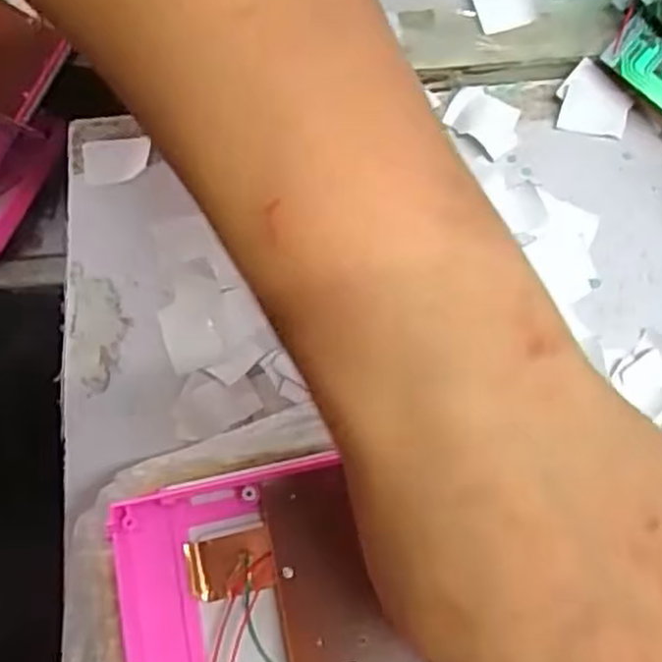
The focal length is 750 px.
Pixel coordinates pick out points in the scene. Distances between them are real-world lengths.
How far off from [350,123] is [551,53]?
213mm

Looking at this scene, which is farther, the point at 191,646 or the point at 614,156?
the point at 614,156

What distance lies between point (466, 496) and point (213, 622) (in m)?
0.132

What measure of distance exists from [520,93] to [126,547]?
25.0 centimetres

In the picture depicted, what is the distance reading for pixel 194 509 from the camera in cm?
26.2

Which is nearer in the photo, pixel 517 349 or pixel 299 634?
pixel 517 349

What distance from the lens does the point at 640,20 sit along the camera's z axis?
0.307 meters

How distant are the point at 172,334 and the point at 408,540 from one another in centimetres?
17.8

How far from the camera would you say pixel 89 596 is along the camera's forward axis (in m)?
0.251

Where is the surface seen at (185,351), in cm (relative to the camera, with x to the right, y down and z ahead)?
(-5.8, 0.8, 31.1)

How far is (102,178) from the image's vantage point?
13.19 inches

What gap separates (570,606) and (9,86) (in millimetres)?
548

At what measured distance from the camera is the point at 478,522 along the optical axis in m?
0.156

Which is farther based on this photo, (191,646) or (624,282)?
(624,282)

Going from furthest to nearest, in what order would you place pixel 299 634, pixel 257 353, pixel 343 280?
pixel 257 353, pixel 299 634, pixel 343 280

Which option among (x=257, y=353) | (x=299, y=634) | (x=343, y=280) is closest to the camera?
(x=343, y=280)

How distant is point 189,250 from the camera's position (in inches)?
12.43

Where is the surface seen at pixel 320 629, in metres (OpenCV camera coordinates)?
(-0.003, 0.094, 0.240)

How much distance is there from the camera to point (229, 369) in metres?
0.306

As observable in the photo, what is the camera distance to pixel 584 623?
16.0cm

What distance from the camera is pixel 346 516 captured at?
9.82 inches

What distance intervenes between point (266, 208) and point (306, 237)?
0.011 meters

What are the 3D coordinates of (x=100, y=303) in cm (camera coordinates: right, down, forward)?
(-9.5, -1.1, 32.0)
